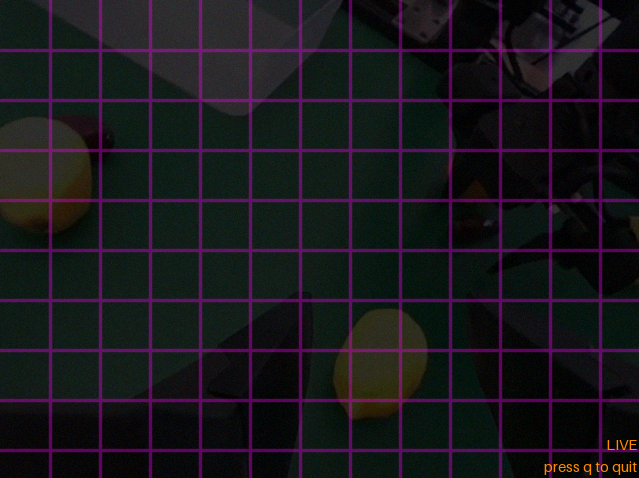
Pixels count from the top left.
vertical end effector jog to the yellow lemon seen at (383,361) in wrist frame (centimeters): 8.5 down
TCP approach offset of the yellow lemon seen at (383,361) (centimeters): 10.2
